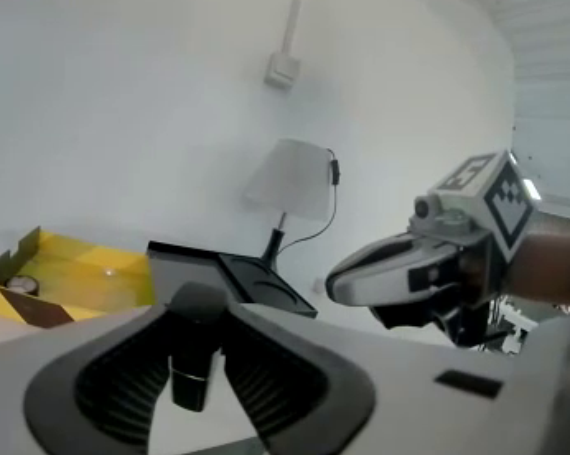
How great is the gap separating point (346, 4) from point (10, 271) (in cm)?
122.7

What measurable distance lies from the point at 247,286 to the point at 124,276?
0.227 metres

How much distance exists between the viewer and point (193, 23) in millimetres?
526

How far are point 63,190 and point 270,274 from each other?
0.588 metres

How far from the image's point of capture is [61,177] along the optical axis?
474mm

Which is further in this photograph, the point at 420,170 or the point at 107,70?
the point at 420,170

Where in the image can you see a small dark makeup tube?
(193, 356)

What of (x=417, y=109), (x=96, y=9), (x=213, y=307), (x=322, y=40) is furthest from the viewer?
(x=417, y=109)

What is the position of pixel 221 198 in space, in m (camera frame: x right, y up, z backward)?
(-0.183, 0.083, -0.715)

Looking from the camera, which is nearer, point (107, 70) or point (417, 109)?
point (107, 70)

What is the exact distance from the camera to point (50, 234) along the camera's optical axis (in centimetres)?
31.6

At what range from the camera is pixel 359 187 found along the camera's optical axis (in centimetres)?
95.4

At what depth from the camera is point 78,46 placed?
390 millimetres

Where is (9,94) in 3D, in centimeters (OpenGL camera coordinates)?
(-71.2, 34.3, -32.6)

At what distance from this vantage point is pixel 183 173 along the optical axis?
0.640 m

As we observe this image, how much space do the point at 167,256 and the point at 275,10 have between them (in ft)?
2.617

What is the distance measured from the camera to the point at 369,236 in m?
1.049

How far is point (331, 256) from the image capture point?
97.8 cm
